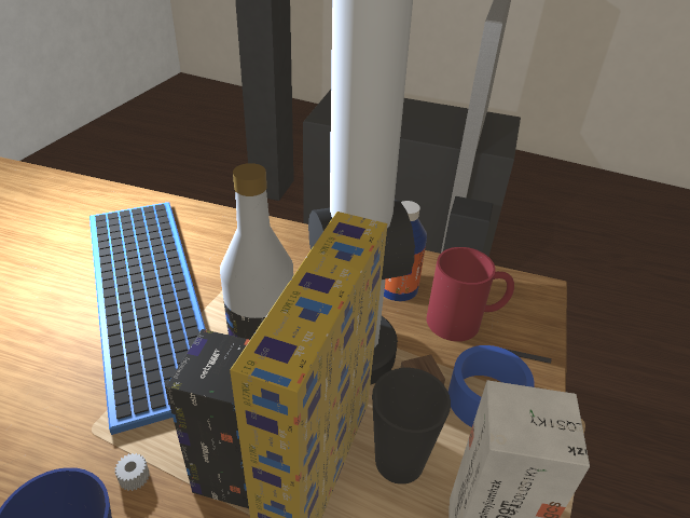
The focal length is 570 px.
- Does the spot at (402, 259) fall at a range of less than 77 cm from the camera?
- yes
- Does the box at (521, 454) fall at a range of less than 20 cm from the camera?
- no
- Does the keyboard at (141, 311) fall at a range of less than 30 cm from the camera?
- no
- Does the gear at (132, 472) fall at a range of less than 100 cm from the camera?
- yes
